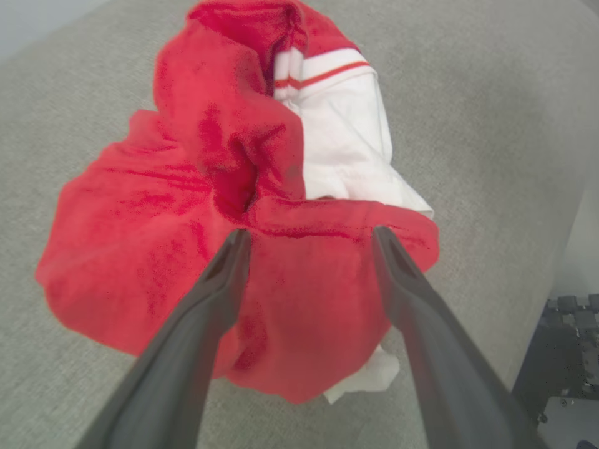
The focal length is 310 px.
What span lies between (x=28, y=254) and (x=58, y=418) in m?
0.093

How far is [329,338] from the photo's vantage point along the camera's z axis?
119 mm

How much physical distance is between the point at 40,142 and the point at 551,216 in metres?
0.372

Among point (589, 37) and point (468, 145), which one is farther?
point (589, 37)

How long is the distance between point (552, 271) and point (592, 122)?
0.157m

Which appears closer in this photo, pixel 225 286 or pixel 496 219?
pixel 225 286

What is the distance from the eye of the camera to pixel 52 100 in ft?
0.792

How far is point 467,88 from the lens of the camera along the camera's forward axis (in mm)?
243

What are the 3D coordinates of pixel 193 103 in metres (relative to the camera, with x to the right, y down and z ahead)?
(-0.035, -0.039, 0.100)

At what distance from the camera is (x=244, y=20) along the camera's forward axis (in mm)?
117

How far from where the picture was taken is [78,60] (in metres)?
0.266

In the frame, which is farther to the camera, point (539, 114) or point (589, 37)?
point (589, 37)

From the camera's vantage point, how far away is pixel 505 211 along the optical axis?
0.668 feet

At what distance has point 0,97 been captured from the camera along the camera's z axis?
0.252 m

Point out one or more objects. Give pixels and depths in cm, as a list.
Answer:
- garment [177,206]: 14.1 cm

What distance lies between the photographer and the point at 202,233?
0.429ft

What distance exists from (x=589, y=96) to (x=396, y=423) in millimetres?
325

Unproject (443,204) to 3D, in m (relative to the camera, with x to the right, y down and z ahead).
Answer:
(0.099, -0.014, 0.201)
